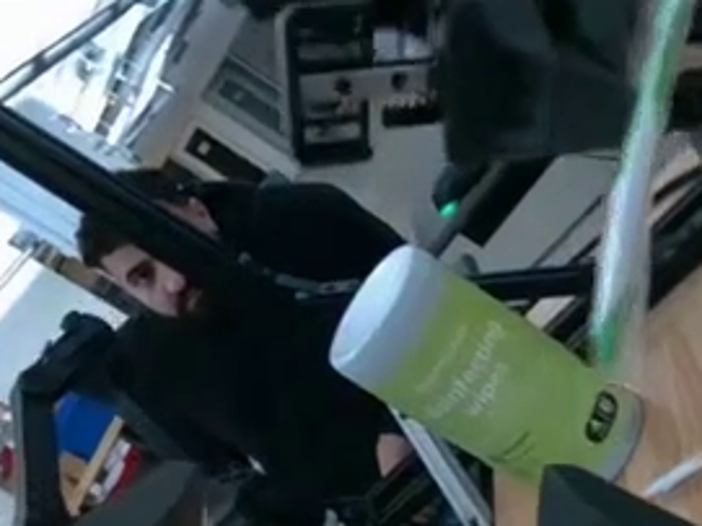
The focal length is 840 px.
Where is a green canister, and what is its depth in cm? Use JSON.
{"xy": [436, 348], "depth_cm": 57.6}
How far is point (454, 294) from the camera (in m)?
0.585
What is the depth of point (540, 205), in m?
1.016
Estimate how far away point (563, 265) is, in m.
0.703
